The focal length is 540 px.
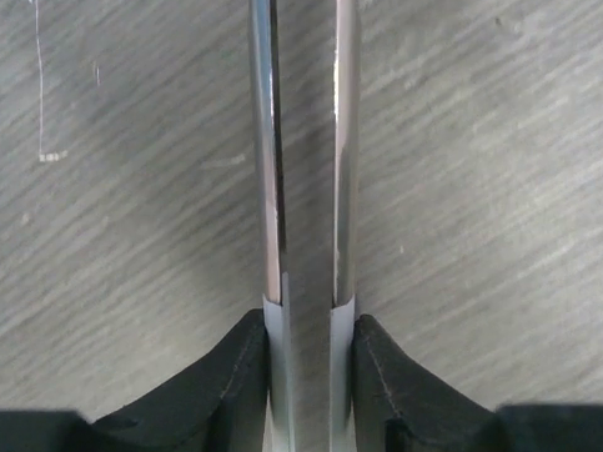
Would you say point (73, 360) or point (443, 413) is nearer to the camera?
point (443, 413)

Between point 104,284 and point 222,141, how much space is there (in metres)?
0.06

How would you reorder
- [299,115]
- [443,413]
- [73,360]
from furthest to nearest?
[73,360] > [299,115] > [443,413]

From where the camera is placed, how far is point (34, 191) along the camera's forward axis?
154mm

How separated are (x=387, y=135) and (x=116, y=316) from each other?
0.09 m

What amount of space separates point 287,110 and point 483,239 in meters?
0.06

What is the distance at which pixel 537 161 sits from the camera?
0.460 ft

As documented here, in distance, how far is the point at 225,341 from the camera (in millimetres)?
118

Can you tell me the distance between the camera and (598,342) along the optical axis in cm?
14.9

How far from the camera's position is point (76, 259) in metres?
0.16

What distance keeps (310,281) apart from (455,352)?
0.05 metres

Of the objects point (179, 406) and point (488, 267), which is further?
point (488, 267)

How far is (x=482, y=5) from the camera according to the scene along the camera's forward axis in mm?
134

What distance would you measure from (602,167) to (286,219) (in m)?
0.08

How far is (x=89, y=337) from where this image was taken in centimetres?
16.3

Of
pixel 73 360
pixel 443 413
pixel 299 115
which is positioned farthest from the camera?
pixel 73 360

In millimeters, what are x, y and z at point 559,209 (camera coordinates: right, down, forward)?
(69, -4, 142)

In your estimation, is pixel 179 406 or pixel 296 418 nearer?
pixel 179 406

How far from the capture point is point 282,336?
15.2 centimetres

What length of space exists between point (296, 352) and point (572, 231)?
0.08 m

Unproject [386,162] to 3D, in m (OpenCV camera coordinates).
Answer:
(0.023, -0.017, 0.144)

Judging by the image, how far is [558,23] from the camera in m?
0.13

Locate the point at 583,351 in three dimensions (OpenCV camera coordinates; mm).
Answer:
(82, 36, 150)
